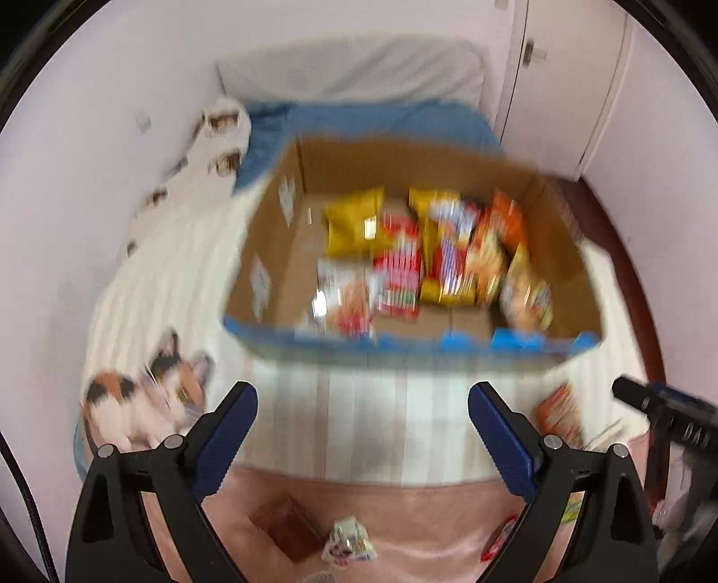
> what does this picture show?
a gripper's view of a bed with an open cardboard box of snack packets on it and a few more packets lying outside.
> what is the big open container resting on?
a bed with a striped sheet
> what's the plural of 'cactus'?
cacti or cactuses
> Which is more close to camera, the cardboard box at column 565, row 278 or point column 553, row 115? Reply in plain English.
The cardboard box at column 565, row 278 sits closer.
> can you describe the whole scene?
it's a small room with pale walls and a white door at the back, seen from above a bed. an open cardboard box holding colourful packets sits on a striped sheet, with a few loose packets nearer the camera on a pink cover. two dark gripper fingers with blue pads reach in from the bottom, and there's a cat print on the bedding at the left.
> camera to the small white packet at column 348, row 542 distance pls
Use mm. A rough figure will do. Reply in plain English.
210 millimetres or so.
